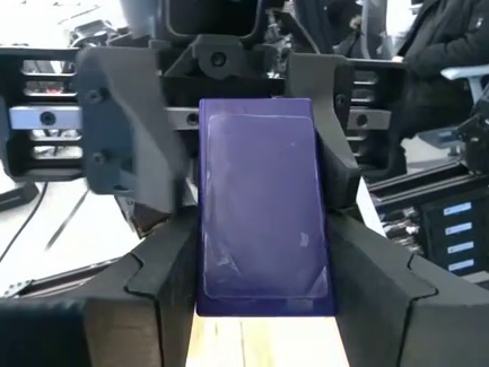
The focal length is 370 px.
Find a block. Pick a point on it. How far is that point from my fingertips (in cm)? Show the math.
Where the fingertips would meet: at (259, 231), depth ~ 11.0 cm
Block: at (264, 209), depth ~ 9.8 cm
Forward = object depth - fingertip depth = 9.8 - 11.0 = -1.2 cm
Right of the fingertips ~ 0.1 cm
Down from the fingertips ~ -0.8 cm
Distance = sqrt(forward**2 + right**2 + down**2) = sqrt((-1.2)**2 + 0.1**2 + (-0.8)**2) = 1.4 cm
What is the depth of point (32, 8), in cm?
385.7
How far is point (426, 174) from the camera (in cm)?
69.3
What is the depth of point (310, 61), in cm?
15.4
